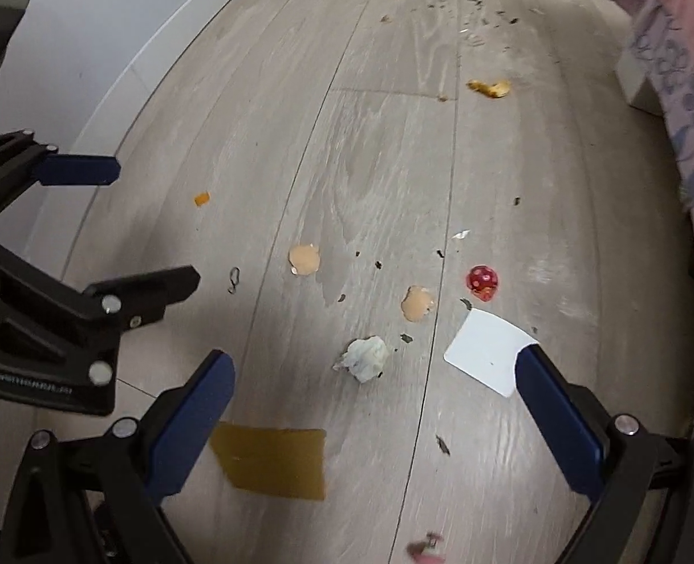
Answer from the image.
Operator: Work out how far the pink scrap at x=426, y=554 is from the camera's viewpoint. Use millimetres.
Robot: approximately 240 mm
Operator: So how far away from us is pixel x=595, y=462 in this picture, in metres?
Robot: approximately 0.062 m
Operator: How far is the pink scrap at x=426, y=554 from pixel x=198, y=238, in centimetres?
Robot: approximately 39.8 cm
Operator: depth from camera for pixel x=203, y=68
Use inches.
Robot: approximately 18.8 in
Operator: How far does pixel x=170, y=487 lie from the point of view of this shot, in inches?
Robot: approximately 2.9 in
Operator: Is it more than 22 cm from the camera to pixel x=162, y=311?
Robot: nope
